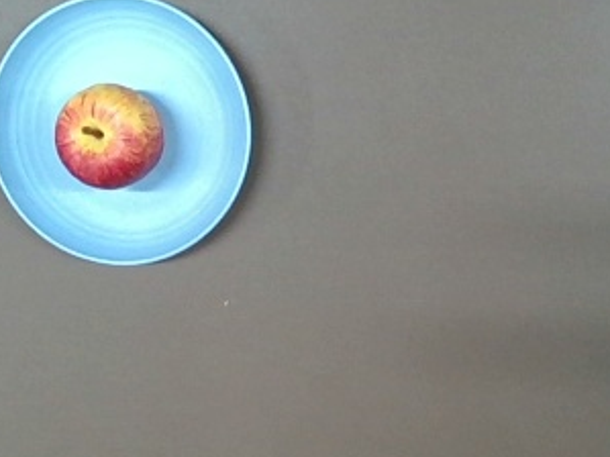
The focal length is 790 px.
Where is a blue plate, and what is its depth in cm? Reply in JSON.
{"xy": [133, 39], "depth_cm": 58.5}
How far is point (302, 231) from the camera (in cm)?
60.8
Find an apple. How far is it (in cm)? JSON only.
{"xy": [111, 125], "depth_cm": 54.1}
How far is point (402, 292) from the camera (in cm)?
61.1
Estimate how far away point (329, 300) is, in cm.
61.6
